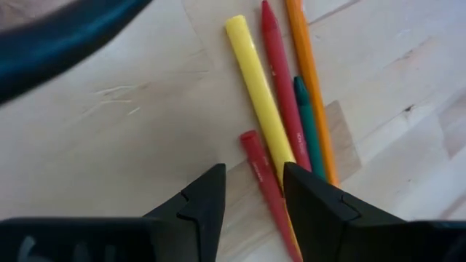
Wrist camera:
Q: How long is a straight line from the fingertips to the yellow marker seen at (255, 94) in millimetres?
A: roughly 37 mm
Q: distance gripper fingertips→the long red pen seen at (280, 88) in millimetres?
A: roughly 43 mm
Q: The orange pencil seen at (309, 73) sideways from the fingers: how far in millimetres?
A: right 28 mm
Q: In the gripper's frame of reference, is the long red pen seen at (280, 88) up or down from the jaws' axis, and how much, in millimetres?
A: up 37 mm
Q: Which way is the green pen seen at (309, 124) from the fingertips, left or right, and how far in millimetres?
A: right 29 mm
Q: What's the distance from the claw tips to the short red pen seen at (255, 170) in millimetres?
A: roughly 8 mm
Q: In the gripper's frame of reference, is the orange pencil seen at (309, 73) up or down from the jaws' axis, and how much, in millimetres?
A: up 43 mm
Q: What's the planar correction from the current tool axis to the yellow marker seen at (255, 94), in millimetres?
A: left 1 mm / up 35 mm
